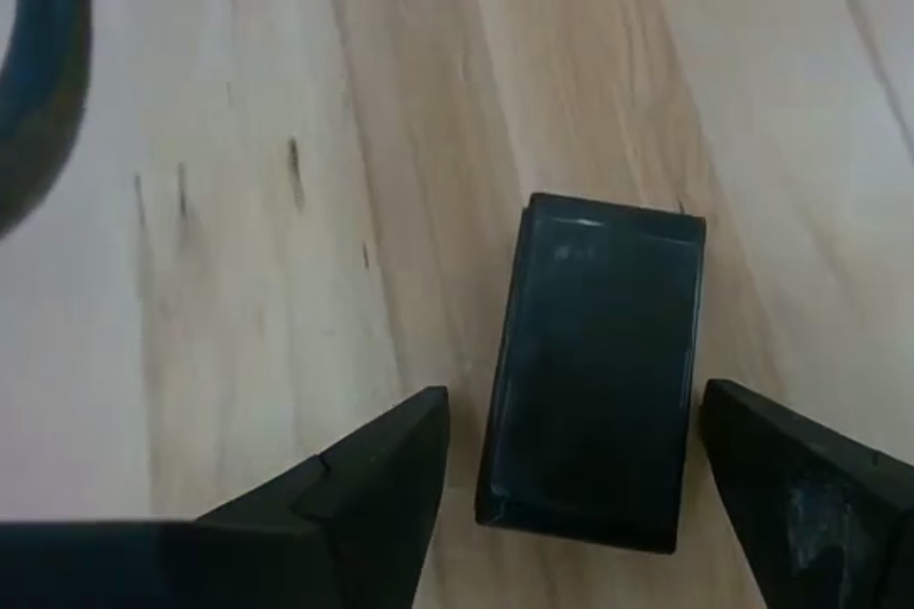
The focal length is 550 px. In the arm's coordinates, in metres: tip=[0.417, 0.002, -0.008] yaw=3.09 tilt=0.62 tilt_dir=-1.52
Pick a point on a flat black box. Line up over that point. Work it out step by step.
Flat black box: pixel (593, 373)
Spot straight below the gripper: (583, 405)
Error right in the picture ≈ 0.002 m
Error up in the picture ≈ 0.004 m
Picture right, in the arm's axes = (cos(yaw), sin(yaw)) = (cos(3.09), sin(3.09)) = (-0.999, 0.052)
Picture up, in the arm's axes = (-sin(yaw), cos(yaw)) = (-0.052, -0.999)
Move = error right * picture right + error up * picture up = 0.002 * (-0.999, 0.052) + 0.004 * (-0.052, -0.999) = (-0.002, -0.004) m
Target = tip + move = (0.417, 0.002) + (-0.002, -0.004) = (0.415, -0.002) m
Length of the move = sqrt((-0.002)^2 + (-0.004)^2) = 0.004 m
Already lined up (within 0.02 m)? 0.004 < 0.02, so yes
